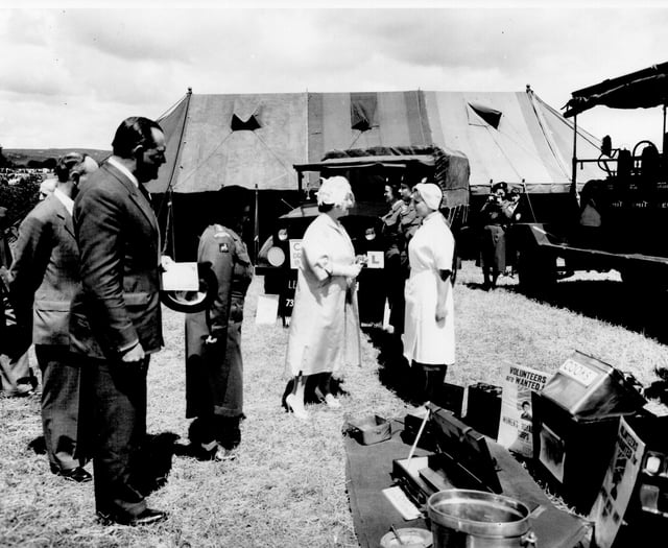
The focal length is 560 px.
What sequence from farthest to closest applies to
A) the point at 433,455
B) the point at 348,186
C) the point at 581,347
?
the point at 581,347
the point at 348,186
the point at 433,455

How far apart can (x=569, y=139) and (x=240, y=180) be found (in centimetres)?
1077

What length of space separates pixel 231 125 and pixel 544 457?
14988 millimetres

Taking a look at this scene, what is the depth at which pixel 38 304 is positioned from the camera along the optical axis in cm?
393

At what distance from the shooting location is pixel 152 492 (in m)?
3.62

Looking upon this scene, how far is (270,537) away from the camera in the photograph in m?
3.16

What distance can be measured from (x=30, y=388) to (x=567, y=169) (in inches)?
631

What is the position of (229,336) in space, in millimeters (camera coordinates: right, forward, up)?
(-732, 3924, -437)

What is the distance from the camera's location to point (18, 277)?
3934 mm

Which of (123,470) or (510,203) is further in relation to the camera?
(510,203)

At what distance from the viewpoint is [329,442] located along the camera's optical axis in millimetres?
4453

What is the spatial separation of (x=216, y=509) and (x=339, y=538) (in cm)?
79

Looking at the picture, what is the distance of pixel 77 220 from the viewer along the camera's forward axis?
109 inches

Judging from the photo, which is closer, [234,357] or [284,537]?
[284,537]

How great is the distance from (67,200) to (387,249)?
4.62 m

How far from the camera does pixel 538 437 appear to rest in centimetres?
383

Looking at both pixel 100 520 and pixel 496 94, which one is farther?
pixel 496 94

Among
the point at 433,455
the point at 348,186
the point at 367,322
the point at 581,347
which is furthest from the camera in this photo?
the point at 367,322

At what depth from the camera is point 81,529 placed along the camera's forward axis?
314 centimetres

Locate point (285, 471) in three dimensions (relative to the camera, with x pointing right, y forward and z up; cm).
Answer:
(-34, 396, -139)

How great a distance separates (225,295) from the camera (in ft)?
12.3

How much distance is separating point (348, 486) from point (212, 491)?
0.88 meters

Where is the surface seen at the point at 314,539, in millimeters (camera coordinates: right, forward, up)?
(-108, 3131, -1477)
